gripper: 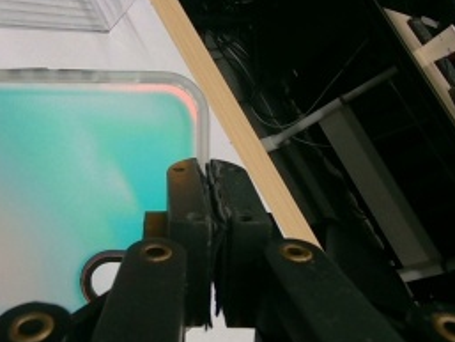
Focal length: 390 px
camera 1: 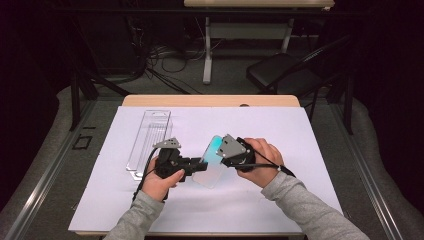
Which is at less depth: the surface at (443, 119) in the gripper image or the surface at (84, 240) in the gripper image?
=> The surface at (84, 240) in the gripper image
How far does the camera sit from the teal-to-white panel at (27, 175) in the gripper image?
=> 14.7 centimetres
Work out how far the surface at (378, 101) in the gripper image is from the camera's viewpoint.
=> 168.6 centimetres
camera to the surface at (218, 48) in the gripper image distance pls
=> 188.2 centimetres
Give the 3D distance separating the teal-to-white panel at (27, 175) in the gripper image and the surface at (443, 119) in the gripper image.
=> 101.0 centimetres
